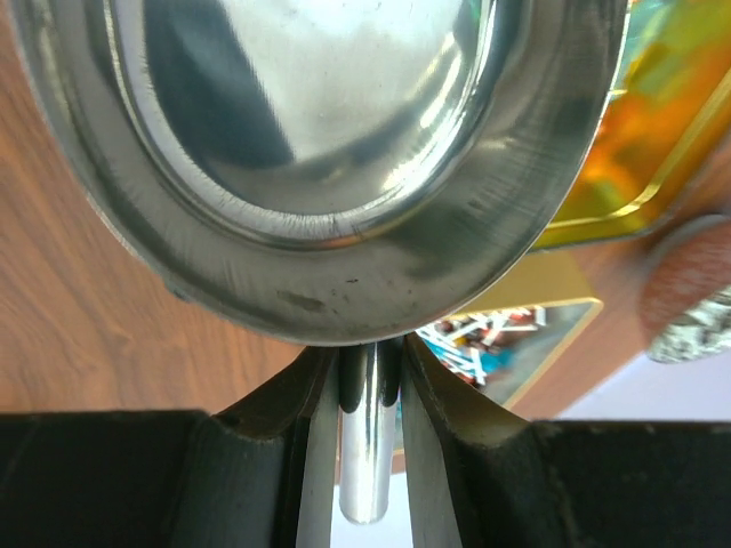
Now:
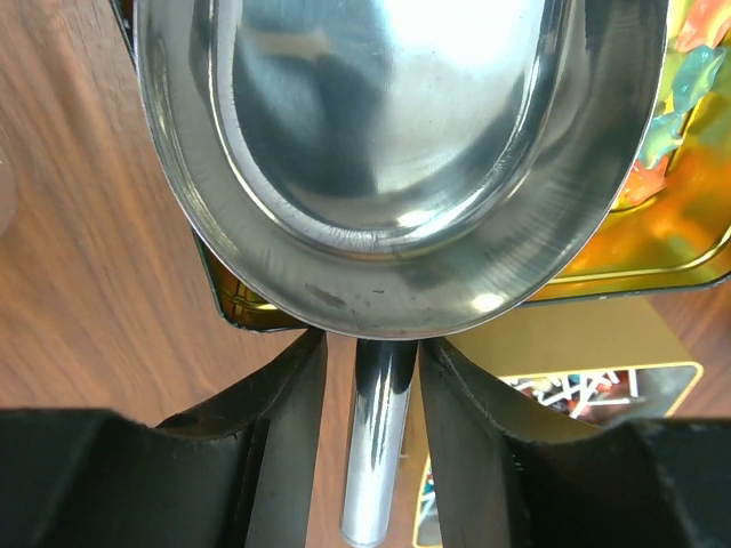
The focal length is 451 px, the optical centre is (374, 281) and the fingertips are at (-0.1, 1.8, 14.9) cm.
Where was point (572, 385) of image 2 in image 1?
[487, 316]
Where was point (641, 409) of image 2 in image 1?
[543, 334]
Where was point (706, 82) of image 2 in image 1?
[652, 32]
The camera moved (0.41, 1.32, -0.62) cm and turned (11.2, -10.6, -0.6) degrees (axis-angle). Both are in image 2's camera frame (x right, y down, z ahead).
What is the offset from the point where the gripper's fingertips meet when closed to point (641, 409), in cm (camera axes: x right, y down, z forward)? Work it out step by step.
Match in image 1: (543, 334)
Lens distortion: small
Corrected for the turn = (543, 334) rotated by (-11.2, 10.6, 0.6) degrees = (657, 439)
Parallax in y = 439 - 409 = 30 px
Pixels from centre = 439 - 281 = 158 px
Depth = (focal length × move down - pixels from centre × move ahead) / parallax = (451 × 1.32 - 158 × (-0.62)) / 30 = (595.32 - (-97.96)) / 30 = 693.28 / 30 = 23.1 cm
Right of the camera ≈ 13.8 cm
Down from the camera ≈ 6.7 cm
Offset = (right, down, depth) - fingertips = (13.8, 6.7, 23.1) - (-0.1, 1.8, 14.9) = (13.9, 4.9, 8.2) cm
Would closing now pinch that exact spot? no
